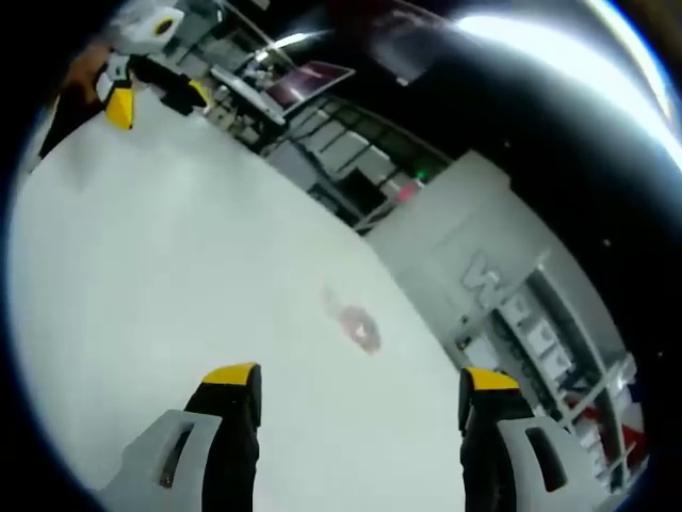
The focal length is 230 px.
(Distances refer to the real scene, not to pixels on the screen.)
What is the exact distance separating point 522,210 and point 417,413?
310.1cm

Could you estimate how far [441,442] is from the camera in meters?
0.295

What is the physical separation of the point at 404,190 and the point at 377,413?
114.11 inches

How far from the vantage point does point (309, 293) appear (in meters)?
0.328

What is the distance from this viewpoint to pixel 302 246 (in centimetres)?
43.0

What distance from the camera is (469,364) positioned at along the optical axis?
6.369ft

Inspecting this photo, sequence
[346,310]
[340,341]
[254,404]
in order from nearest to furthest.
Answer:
1. [254,404]
2. [340,341]
3. [346,310]

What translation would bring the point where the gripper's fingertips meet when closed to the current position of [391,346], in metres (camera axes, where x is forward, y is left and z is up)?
(0.323, -0.065, -0.114)

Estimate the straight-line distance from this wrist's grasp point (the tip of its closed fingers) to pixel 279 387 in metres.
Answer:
0.097

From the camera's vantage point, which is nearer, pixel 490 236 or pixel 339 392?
pixel 339 392

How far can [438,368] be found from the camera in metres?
0.638

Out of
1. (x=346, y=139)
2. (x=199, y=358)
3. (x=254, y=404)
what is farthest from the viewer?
(x=346, y=139)

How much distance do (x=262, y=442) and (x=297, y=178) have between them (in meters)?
2.441

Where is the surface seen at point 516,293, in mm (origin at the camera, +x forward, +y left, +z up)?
(1827, -1604, -283)

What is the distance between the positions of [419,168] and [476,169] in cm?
116.0

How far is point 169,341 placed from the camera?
0.107m

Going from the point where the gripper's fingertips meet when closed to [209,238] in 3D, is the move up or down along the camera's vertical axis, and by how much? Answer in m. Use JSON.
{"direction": "up", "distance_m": 0.086}

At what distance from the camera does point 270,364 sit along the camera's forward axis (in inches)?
6.91

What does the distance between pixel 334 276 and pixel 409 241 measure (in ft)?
8.221

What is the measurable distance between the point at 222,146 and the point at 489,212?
2.997 metres

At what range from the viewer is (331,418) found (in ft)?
0.593

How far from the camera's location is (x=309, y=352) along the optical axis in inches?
9.17

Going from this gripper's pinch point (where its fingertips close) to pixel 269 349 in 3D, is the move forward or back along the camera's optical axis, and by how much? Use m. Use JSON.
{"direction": "forward", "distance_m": 0.060}

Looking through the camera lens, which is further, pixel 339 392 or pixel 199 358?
pixel 339 392

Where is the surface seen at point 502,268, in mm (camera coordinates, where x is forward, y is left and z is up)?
(2356, -1806, -34)

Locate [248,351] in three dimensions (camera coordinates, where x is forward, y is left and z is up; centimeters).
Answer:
(16.6, 9.0, -7.3)

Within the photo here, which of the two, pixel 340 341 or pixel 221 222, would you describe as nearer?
pixel 221 222
